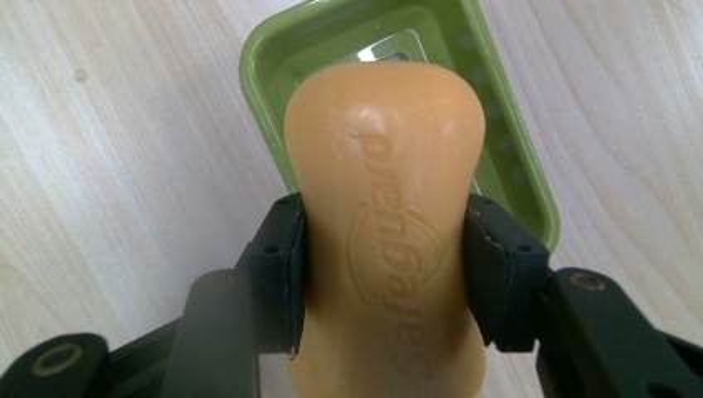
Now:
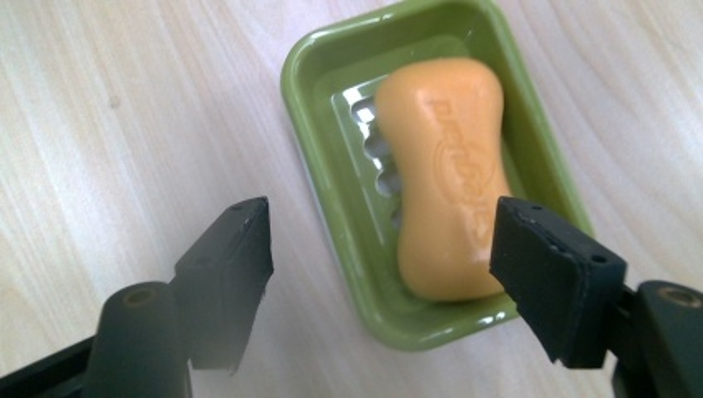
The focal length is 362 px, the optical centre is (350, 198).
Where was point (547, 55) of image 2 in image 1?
[537, 18]
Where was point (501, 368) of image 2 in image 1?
hidden
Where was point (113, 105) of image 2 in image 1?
[79, 78]
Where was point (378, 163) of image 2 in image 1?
hidden
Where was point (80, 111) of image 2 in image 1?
[45, 85]
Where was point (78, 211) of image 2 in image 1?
[60, 189]
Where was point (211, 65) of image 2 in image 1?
[179, 33]
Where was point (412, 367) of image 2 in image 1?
hidden
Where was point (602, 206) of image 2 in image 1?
[577, 179]
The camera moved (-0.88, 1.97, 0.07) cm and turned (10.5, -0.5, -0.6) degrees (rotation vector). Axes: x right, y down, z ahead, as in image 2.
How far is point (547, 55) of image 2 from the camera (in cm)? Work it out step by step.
Match in image 1: (537, 18)
Lens distortion: small
Without the rotation = (537, 18) rotated by (-10.5, 0.5, 0.6) degrees = (529, 96)
Disparity in y = 96 - 55 = 41 px
Pixels from centre = 96 - 198 = -102 px
Depth = (focal length · move down - pixels from centre · move ahead) / disparity = (362 · 1.97 - (-102) · 0.07) / 41 = (713.14 - (-7.14)) / 41 = 720.28 / 41 = 17.6 cm
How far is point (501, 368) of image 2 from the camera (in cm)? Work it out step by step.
Match in image 1: hidden, so can't triangulate
Estimated depth ≈ 16.3 cm
